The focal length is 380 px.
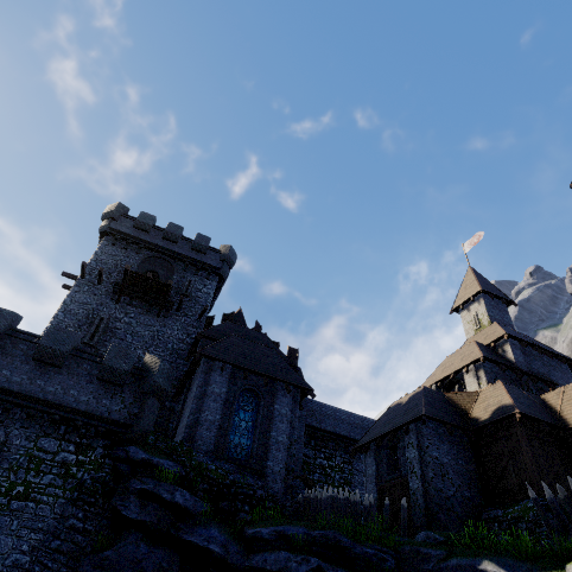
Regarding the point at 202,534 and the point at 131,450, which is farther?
the point at 131,450

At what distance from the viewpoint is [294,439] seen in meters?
20.6

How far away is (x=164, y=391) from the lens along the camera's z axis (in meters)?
19.0

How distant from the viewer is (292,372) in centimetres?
2330

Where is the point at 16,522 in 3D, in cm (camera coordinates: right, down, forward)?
(-1033, 904, 1389)

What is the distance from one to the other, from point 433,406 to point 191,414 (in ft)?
44.4

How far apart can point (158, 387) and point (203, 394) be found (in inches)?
95.8

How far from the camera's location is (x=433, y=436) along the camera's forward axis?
20833 millimetres

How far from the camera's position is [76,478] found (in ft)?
50.8

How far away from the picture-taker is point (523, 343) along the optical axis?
29465 mm

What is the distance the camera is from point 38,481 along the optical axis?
1488cm

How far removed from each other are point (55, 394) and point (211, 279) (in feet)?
54.9

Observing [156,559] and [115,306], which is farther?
[115,306]

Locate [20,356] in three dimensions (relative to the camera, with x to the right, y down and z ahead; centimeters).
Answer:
(-1236, 330, 1682)

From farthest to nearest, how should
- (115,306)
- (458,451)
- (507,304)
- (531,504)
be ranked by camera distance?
(507,304), (115,306), (458,451), (531,504)

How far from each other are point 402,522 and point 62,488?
566 inches

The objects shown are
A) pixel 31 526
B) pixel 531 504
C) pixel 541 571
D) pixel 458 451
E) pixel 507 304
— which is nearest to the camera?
pixel 541 571

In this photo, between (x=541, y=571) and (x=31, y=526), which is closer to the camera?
(x=541, y=571)

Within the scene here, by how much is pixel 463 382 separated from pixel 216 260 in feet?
69.4

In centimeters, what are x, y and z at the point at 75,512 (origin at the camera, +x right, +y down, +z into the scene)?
(-847, 905, 1473)

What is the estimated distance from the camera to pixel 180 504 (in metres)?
15.1

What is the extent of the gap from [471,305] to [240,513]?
3067cm

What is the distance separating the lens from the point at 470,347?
98.2ft
